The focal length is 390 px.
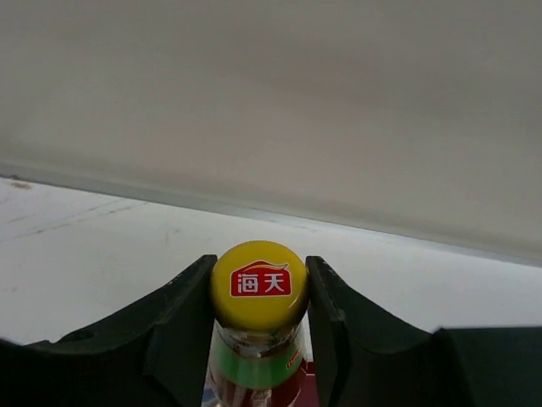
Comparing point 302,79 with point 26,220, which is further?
point 26,220

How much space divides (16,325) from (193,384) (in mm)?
467

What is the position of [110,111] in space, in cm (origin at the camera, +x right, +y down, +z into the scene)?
(-21.4, -12.3, 52.3)

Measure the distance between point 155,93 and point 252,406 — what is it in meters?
0.43

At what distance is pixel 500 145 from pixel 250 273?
1.651 feet

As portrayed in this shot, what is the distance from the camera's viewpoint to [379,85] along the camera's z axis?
456 mm

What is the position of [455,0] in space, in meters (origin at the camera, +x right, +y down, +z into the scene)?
(0.177, -0.195, 0.377)

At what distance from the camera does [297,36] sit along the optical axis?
16.49 inches

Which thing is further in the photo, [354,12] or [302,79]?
[302,79]

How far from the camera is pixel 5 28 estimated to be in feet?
1.45

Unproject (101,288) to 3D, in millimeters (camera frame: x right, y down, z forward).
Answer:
(-223, 112, 505)

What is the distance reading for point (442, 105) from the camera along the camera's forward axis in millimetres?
469

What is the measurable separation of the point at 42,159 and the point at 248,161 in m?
0.33

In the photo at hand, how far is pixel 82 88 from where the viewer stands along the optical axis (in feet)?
1.63

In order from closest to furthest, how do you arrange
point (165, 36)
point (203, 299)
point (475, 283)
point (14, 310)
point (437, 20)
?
point (203, 299) < point (437, 20) < point (165, 36) < point (14, 310) < point (475, 283)

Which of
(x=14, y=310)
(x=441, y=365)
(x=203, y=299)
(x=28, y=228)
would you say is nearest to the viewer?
(x=441, y=365)

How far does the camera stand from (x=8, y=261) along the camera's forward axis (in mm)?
506

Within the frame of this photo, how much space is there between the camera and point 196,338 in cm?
10.5

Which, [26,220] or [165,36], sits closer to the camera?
[165,36]

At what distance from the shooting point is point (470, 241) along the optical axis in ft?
2.20

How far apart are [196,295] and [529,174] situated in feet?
1.92

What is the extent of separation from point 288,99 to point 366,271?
28.8 centimetres

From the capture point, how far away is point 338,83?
459 mm
